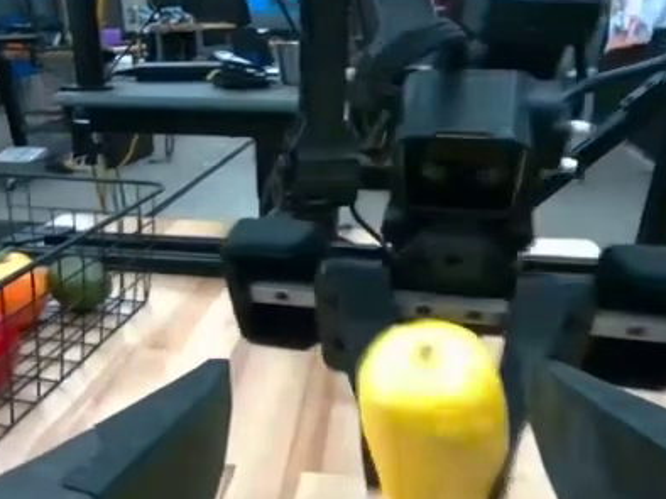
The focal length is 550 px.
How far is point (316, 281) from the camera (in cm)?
21.1
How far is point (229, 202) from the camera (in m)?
3.39
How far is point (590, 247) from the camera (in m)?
0.70
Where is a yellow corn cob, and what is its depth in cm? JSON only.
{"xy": [431, 391], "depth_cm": 13.9}
